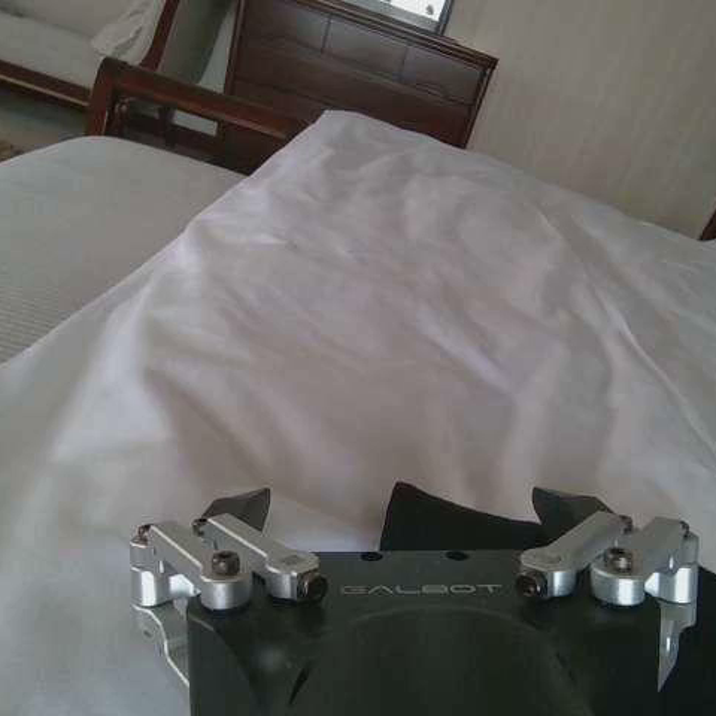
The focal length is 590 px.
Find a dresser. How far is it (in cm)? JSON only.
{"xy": [306, 58], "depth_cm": 261.4}
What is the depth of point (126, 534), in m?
0.19
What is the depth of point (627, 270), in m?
0.81
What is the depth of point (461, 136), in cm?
276.0
